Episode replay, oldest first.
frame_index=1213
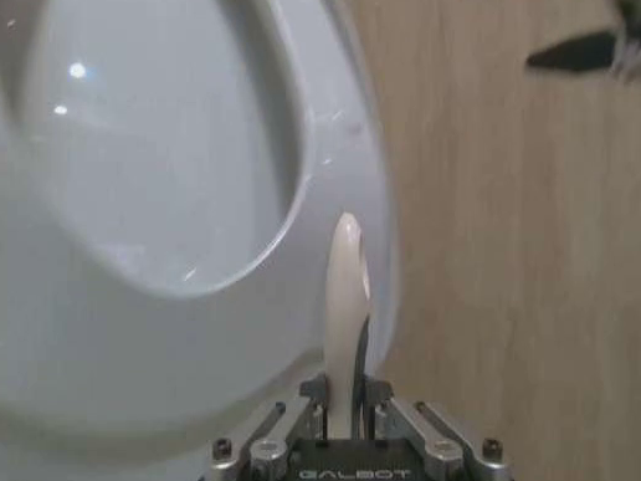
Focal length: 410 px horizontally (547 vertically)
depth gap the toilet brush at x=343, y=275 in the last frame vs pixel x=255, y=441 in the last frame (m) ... 0.062
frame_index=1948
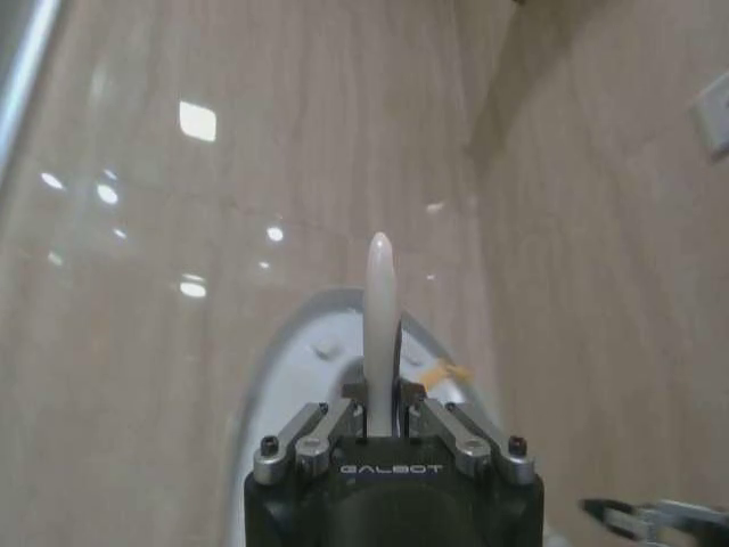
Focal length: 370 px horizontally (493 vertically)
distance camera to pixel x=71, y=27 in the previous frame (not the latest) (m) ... 0.312
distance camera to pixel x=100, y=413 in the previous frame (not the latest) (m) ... 0.220
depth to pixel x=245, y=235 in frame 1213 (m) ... 0.347
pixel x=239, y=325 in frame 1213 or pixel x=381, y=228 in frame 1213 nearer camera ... pixel x=239, y=325 in frame 1213
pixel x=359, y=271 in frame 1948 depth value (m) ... 0.971
